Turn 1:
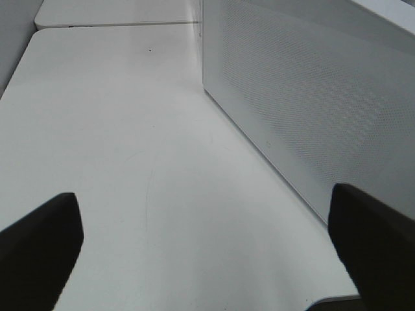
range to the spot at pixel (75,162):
17.8 inches
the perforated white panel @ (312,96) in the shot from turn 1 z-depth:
12.8 inches
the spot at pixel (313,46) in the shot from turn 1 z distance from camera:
11.8 inches
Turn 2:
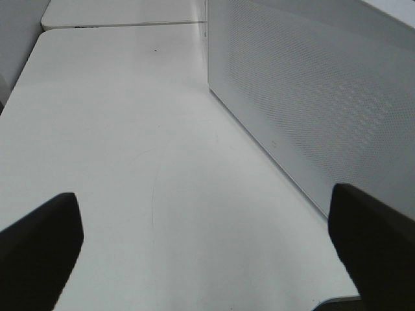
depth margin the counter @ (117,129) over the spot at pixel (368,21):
9.9 inches
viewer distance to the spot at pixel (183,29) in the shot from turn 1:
26.9 inches
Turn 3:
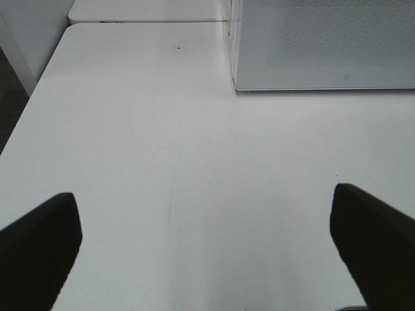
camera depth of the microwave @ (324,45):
18.6 inches
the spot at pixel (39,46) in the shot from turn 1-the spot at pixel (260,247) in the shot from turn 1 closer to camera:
the spot at pixel (260,247) in the shot from turn 1
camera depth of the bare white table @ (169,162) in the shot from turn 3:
17.9 inches
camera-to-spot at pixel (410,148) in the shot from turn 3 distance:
18.4 inches
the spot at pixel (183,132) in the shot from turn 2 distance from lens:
19.3 inches
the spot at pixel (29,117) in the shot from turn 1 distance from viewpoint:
20.1 inches
